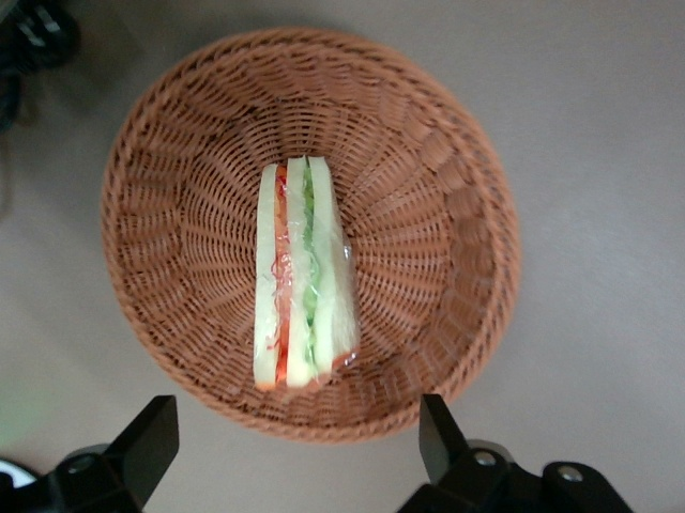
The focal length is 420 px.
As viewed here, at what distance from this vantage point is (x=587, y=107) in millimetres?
269

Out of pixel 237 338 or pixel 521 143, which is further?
pixel 237 338

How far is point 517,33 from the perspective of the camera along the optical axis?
26.4 cm

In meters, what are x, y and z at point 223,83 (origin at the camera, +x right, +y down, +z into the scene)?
(-0.080, -0.117, 0.270)

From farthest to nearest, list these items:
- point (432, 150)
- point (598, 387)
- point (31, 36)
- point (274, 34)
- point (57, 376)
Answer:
1. point (57, 376)
2. point (598, 387)
3. point (31, 36)
4. point (432, 150)
5. point (274, 34)

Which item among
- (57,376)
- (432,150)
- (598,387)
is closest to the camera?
(432,150)

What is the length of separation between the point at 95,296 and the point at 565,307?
412 mm

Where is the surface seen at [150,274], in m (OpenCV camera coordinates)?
(-0.155, 0.010, 0.329)

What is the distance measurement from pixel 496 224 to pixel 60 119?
1.153ft

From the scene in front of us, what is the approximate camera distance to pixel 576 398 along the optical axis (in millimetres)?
334

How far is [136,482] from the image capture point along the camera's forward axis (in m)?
0.12

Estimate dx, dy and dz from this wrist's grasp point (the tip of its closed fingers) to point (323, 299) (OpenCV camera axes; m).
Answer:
(0.000, -0.030, 0.077)

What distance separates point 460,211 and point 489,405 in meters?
0.18

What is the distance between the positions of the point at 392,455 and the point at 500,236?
24.4 centimetres

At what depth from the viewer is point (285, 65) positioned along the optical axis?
10.24 inches

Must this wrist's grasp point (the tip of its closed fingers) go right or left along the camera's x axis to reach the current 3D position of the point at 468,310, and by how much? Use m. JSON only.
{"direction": "right", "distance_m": 0.097}

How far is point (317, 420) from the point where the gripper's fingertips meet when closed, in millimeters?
181

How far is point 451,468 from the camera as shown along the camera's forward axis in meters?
0.10

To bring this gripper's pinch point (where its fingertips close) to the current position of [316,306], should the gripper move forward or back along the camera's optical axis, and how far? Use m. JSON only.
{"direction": "forward", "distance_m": 0.074}

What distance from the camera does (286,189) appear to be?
273mm

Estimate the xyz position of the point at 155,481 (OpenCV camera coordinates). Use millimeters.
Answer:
(-59, 69, 129)

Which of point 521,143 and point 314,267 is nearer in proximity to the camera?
point 314,267

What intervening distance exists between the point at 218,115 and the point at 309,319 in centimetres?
16.6

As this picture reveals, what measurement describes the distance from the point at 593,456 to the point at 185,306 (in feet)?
1.21

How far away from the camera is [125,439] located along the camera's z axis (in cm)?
11.4

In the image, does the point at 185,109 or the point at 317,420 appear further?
the point at 317,420

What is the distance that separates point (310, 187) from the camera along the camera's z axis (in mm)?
273
